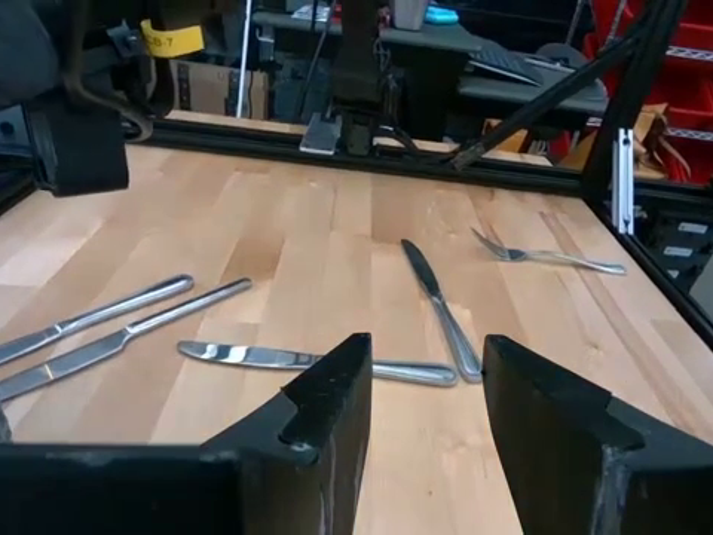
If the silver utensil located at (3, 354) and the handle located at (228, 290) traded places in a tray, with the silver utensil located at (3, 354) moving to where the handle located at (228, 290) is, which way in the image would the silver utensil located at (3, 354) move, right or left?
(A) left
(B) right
B
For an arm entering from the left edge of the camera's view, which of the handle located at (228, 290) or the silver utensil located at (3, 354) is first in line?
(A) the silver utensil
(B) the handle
A
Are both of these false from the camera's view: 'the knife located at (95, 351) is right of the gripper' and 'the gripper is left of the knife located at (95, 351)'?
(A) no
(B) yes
B
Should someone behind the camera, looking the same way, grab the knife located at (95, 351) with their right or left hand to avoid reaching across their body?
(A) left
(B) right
A
